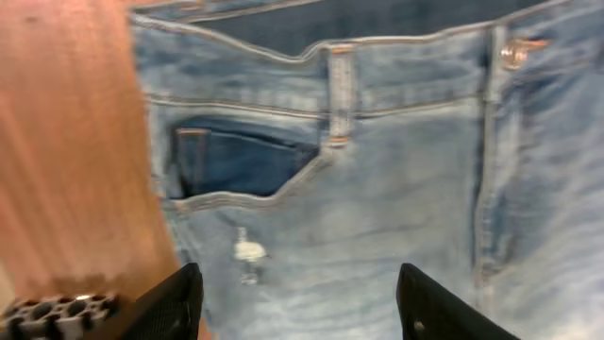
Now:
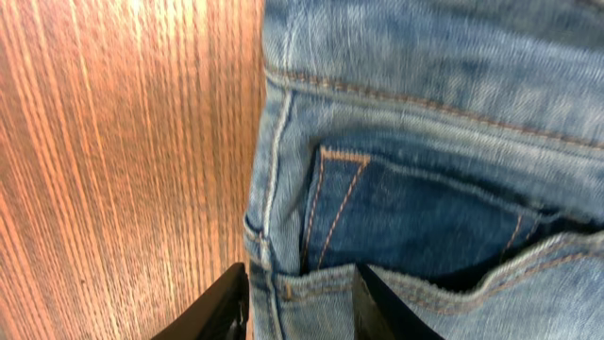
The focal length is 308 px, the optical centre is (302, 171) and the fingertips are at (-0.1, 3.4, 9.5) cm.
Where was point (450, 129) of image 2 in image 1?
[239, 111]
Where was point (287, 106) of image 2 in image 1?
[152, 110]
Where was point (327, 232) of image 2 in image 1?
[196, 174]
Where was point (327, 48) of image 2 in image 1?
[162, 84]
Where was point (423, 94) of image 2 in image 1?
[217, 98]
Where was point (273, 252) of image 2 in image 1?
[165, 187]
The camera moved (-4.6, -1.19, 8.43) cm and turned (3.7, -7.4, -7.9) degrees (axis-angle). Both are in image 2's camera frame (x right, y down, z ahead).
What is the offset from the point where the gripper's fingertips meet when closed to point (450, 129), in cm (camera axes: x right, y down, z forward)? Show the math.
In image 1: (239, 111)
Lens distortion: small
Without the rotation = (239, 111) rotated by (-3.7, 7.4, 7.9) degrees = (287, 127)
Disparity in x = 287 - 450 = -163 px
Pixels from centre = 287 - 302 = -15 px
Depth = (focal length * move right - pixels from centre * move ahead) / disparity = (308 * (-4.6) - (-15) * 8.43) / (-163) = (-1416.8 - (-126.45)) / (-163) = -1290.35 / (-163) = 7.9 cm
Right of the camera = (x - centre x) * depth / focal length = (450 - 302) * 7.9 / 308 = 3.8 cm
Down from the camera = (y - centre y) * depth / focal length = (129 - 171) * 7.9 / 308 = -1.1 cm
From the fingertips = (right, down, depth) - fingertips = (3.8, -1.1, 7.9) - (-0.1, 3.4, 9.5) = (3.9, -4.5, -1.6) cm
Between the fingers? no
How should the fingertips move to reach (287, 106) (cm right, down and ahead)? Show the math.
In image 1: (152, 110)
Lens distortion: small
Without the rotation = (152, 110) rotated by (-3.7, 7.4, 7.9) degrees = (208, 117)
Disparity in x = 208 - 287 = -79 px
Pixels from centre = 208 - 302 = -94 px
Depth = (focal length * move right - pixels from centre * move ahead) / disparity = (308 * (-4.6) - (-94) * 8.43) / (-79) = (-1416.8 - (-792.42)) / (-79) = -624.38 / (-79) = 7.9 cm
Right of the camera = (x - centre x) * depth / focal length = (287 - 302) * 7.9 / 308 = -0.4 cm
Down from the camera = (y - centre y) * depth / focal length = (106 - 171) * 7.9 / 308 = -1.7 cm
From the fingertips = (right, down, depth) - fingertips = (-0.4, -1.7, 7.9) - (-0.1, 3.4, 9.5) = (-0.3, -5.1, -1.6) cm
Between the fingers? no
